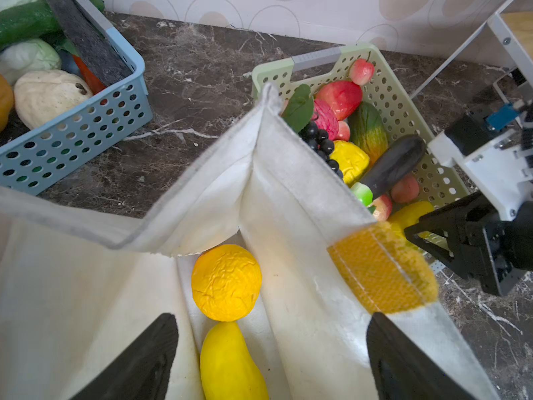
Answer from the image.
Does the yellow fruit near (225, 277) appear on the right-hand side relative to the gripper?
No
Does the blue basket near (30, 163) appear on the right-hand side relative to the gripper?
No
what is distance of the yellow fruit near (225, 277) to the camera
The camera depth at the yellow fruit near (225, 277) is 21.2 centimetres.
how much further does the gripper need to advance to be level with the blue basket near (30, 163)
The remaining forward travel before the fingers are even with the blue basket near (30, 163) is 15.5 centimetres.
